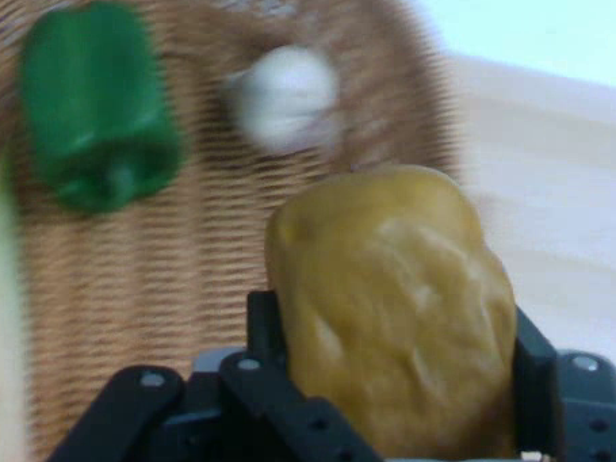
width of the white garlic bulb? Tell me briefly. About 5.1cm.
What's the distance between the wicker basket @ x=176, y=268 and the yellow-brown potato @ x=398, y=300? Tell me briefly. Approximately 24.3cm.
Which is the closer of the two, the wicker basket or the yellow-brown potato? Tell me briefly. The yellow-brown potato, I think.
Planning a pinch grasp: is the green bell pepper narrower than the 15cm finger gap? yes
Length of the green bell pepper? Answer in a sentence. I'd guess 9.1cm.
